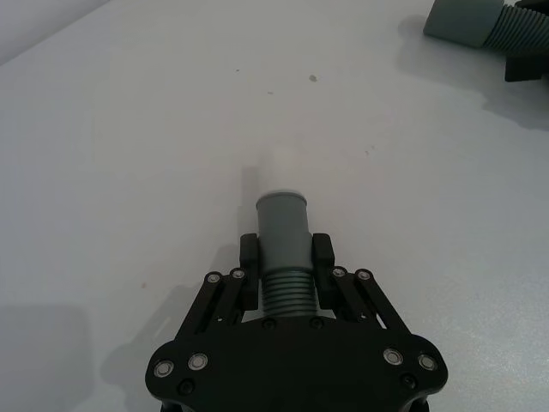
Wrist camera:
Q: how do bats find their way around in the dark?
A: many bats use echolocation, making calls and listening for the echoes.
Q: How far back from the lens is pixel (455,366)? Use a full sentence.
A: The z-distance from the camera to pixel (455,366) is 14.5 centimetres.
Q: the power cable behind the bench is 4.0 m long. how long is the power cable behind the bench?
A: 4.0 m
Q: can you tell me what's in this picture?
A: a black robotic gripper is holding a grey ribbed cylindrical piece over a pale surface, with another grey ribbed piece partly visible at the top right.
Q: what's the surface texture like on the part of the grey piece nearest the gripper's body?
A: it has a series of ridges running around it.
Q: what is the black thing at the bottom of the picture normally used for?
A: gripping and holding objects
